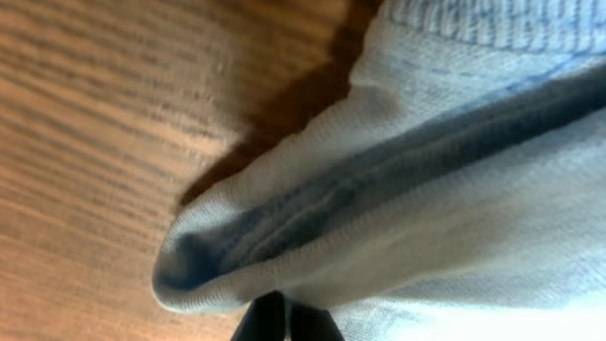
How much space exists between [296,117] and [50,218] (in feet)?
0.200

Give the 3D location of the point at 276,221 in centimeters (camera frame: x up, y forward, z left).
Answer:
(-0.9, 8.1, 0.5)

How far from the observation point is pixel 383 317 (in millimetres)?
100

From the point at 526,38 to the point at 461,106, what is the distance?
0.012m

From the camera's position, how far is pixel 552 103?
63 millimetres

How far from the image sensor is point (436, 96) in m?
0.062

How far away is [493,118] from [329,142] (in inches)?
0.96

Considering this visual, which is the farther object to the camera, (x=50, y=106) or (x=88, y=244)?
(x=88, y=244)

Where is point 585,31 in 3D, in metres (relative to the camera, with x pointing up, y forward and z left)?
(0.018, 0.056, -0.036)

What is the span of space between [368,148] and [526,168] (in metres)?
0.024

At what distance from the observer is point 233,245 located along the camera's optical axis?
86 millimetres

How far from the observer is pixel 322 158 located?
0.235 ft

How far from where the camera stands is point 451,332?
0.104 metres

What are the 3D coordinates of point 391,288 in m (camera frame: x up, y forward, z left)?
(-0.024, 0.090, -0.018)

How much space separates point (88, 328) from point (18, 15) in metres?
0.093

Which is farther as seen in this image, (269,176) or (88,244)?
(88,244)

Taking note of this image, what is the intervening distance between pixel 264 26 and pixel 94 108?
34 millimetres

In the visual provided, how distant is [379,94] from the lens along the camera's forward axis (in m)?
0.063

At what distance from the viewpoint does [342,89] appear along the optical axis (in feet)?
0.213

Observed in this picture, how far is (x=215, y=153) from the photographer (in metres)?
0.076
